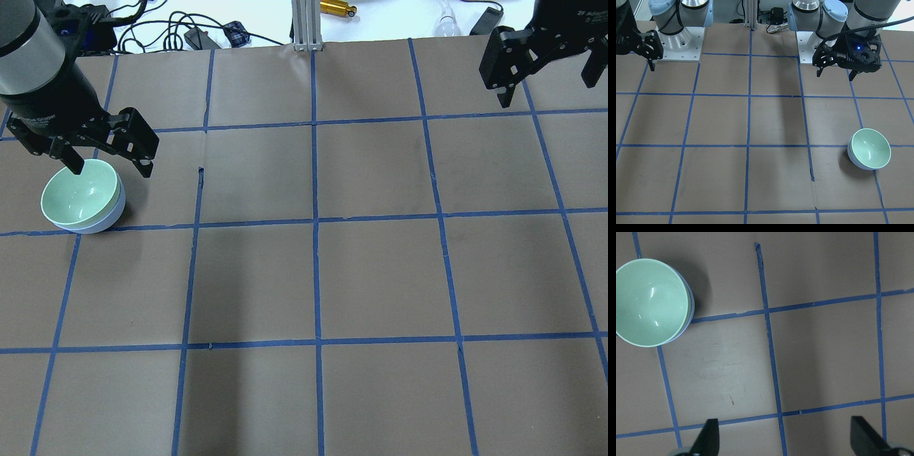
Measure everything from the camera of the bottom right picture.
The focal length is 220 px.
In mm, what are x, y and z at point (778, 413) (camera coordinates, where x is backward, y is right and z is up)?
(-498, 29, -159)

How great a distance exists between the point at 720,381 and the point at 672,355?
0.387 feet

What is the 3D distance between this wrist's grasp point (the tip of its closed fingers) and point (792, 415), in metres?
0.36

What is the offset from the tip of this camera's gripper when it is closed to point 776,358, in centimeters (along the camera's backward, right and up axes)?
(-31.7, 1.0, 2.7)

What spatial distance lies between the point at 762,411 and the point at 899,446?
1.119ft

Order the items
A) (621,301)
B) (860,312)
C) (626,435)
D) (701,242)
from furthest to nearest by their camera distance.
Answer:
(626,435), (860,312), (701,242), (621,301)

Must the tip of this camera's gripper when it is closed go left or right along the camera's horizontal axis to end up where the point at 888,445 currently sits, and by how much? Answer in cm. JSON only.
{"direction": "right", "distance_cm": 5.1}

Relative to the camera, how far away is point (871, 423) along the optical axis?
507mm

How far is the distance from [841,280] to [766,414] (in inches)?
13.30

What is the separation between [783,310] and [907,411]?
0.37 metres

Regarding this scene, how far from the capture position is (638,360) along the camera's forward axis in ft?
1.54

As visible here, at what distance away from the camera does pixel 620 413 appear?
488 mm

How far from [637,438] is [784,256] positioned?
52.3 cm

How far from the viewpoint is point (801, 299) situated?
0.46 meters

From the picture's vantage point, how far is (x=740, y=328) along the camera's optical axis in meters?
0.47

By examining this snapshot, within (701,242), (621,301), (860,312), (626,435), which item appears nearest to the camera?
(621,301)

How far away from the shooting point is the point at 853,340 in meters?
0.47

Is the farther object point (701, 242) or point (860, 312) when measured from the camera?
point (860, 312)

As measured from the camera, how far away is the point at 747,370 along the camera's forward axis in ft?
1.57

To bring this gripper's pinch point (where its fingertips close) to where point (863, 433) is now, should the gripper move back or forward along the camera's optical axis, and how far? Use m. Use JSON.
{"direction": "back", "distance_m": 0.036}

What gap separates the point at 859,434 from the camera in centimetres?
13.1

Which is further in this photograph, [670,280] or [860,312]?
[860,312]

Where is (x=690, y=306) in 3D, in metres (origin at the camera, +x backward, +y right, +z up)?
(-0.378, -0.134, 0.067)

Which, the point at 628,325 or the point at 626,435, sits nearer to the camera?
the point at 628,325

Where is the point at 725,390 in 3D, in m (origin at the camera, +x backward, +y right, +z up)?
(-0.486, -0.092, -0.102)

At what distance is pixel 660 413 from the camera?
1.611 feet

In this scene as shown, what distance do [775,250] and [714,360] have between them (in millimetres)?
264
